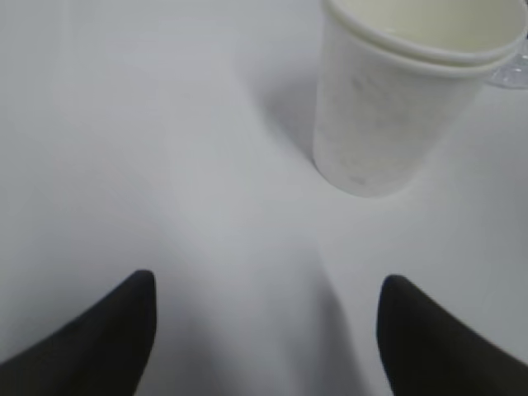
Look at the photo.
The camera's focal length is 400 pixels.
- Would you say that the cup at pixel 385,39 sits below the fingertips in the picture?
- No.
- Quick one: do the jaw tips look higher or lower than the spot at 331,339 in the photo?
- The jaw tips are higher in the photo.
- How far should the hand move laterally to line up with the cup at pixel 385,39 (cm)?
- 3.5 cm to the right.
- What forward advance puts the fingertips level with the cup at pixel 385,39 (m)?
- 0.032 m or so.
